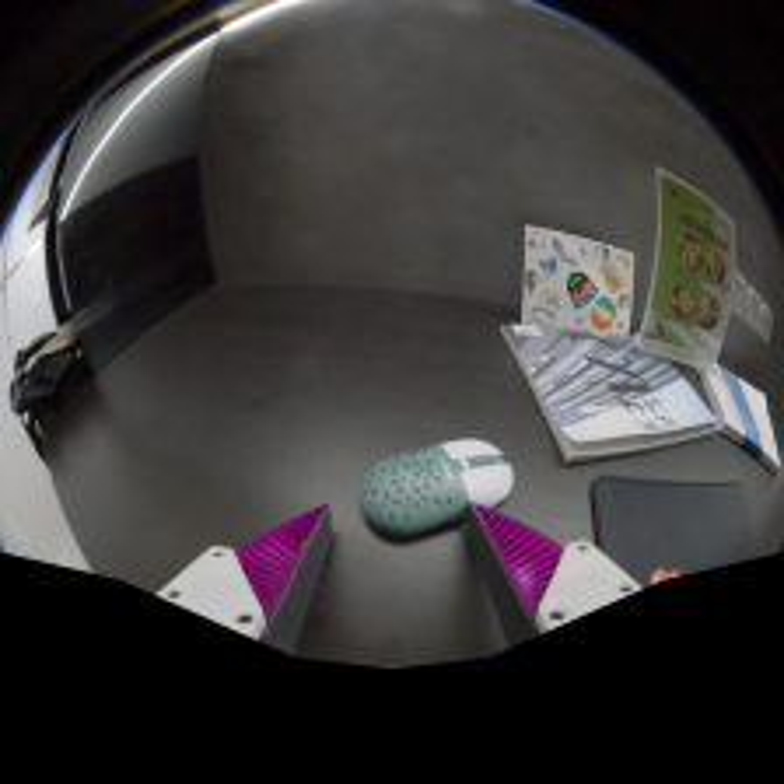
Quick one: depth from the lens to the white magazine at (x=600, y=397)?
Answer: about 10.7 inches
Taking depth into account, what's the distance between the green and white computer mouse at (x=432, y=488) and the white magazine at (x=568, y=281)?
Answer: about 14.9 inches
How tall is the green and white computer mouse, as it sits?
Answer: about 1.1 inches
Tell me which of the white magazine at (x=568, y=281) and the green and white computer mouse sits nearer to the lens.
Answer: the green and white computer mouse
